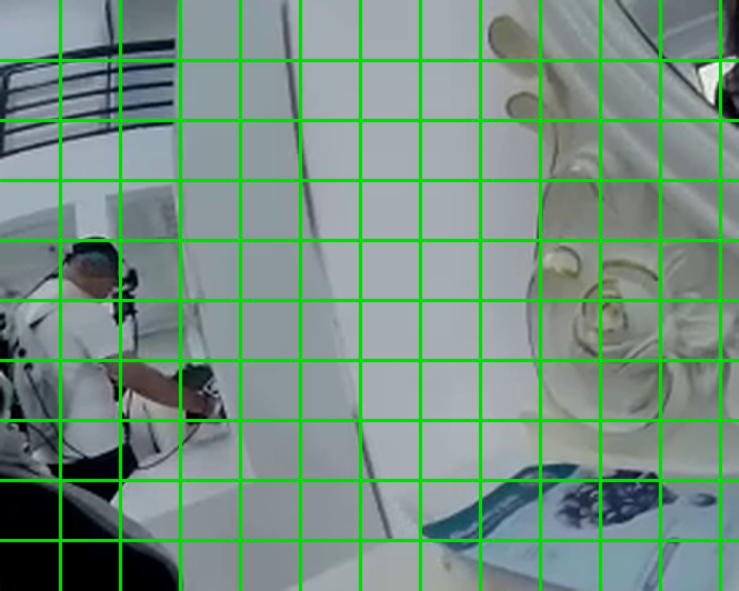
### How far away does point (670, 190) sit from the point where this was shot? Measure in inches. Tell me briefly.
Somewhere near 6.9 inches.

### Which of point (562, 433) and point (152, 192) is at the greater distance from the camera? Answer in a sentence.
My answer is point (152, 192).

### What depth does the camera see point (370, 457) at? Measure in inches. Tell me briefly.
Depth: 34.6 inches.

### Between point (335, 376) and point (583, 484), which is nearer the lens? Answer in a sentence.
Point (583, 484) is closer to the camera.

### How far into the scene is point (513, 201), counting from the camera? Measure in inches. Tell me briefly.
Looks like 12.7 inches.

